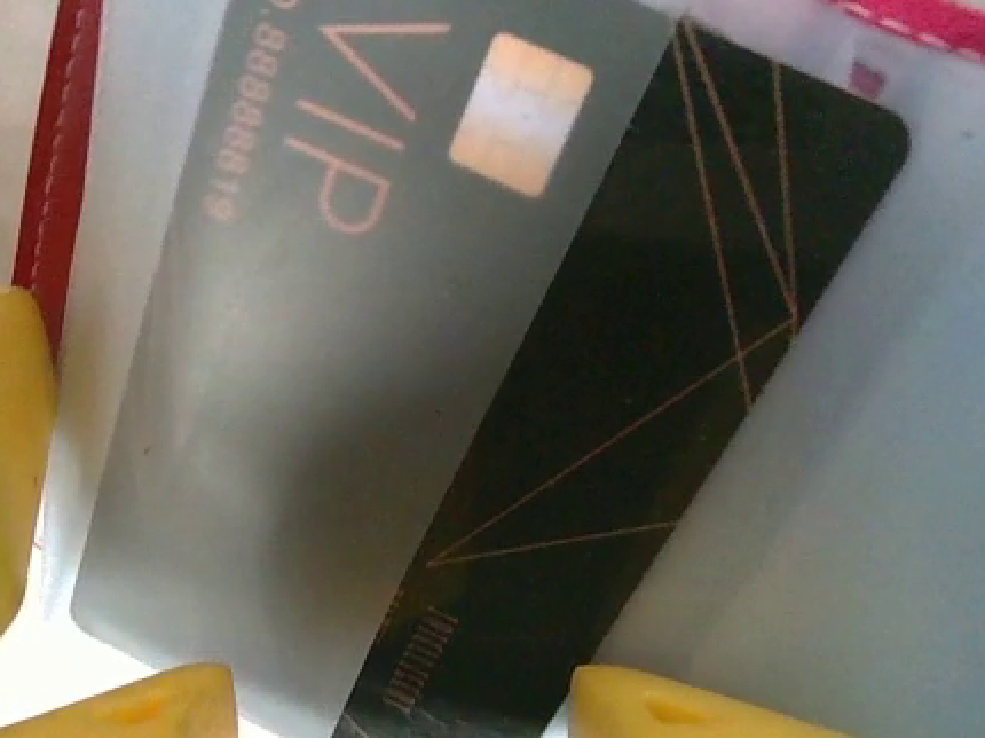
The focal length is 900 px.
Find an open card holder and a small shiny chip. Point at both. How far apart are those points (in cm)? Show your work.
Open card holder: at (69, 83), depth ~ 9.3 cm
Small shiny chip: at (518, 113), depth ~ 7.3 cm
Gap across the image ~ 4.5 cm
Depth gap = 9.3 - 7.3 = 2.0 cm
Straight-line distance = sqrt(gap across the image**2 + depth gap**2) = sqrt(4.5**2 + 2.0**2) = 4.9 cm
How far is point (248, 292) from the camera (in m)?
0.09
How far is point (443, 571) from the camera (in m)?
0.09
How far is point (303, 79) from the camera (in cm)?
7.8
